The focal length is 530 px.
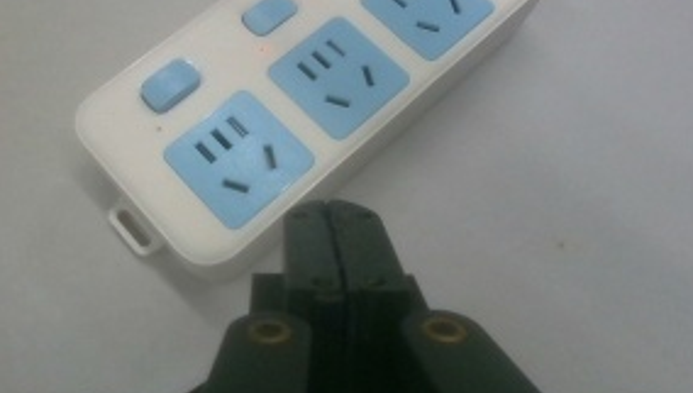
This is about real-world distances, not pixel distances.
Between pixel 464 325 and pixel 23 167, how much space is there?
0.17 meters

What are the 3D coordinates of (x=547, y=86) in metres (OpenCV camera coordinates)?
(0.076, -0.042, 0.214)

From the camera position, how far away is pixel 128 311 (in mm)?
164

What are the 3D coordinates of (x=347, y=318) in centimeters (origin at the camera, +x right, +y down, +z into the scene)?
(0.0, 1.8, 8.0)

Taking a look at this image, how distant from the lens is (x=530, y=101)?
0.692ft

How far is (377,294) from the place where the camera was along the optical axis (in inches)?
3.16

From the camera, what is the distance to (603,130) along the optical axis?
21.0cm

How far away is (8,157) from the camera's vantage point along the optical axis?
0.18m

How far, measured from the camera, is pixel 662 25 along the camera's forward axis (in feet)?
0.76

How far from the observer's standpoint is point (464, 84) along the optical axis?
0.687ft

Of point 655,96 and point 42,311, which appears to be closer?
point 42,311

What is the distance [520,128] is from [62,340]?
17.7cm

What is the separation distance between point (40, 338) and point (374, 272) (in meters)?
0.13

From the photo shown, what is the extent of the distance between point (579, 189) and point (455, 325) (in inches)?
5.69

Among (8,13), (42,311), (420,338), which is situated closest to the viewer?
(420,338)

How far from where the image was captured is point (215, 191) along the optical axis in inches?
5.99

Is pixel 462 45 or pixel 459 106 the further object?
pixel 459 106
